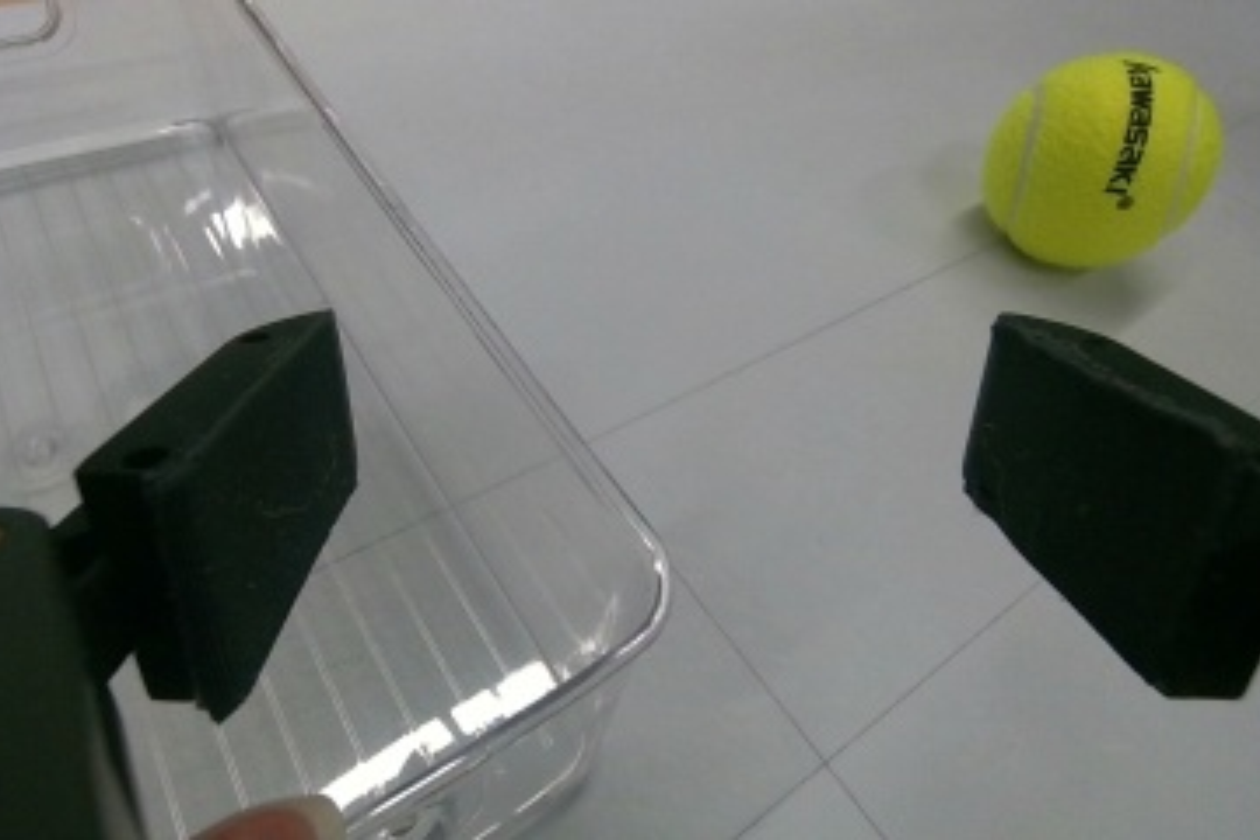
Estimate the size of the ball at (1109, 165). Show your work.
Actual span: about 6.2 cm
Opposite edges: (1033, 89), (1174, 230)
Span in pixels = sqrt((1174 - 1033)^2 + (230 - 89)^2) = 199 px
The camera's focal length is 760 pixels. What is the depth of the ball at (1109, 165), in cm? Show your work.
Depth = focal length * actual span / span in pixels = 760 * 6.2 / 199 = 23.7 cm
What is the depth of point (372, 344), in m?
0.20
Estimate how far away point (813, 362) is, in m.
0.22
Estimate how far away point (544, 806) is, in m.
0.14
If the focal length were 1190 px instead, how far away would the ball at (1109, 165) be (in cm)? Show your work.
Depth = focal length * actual span / span in pixels = 1190 * 6.2 / 199 = 37.1 cm
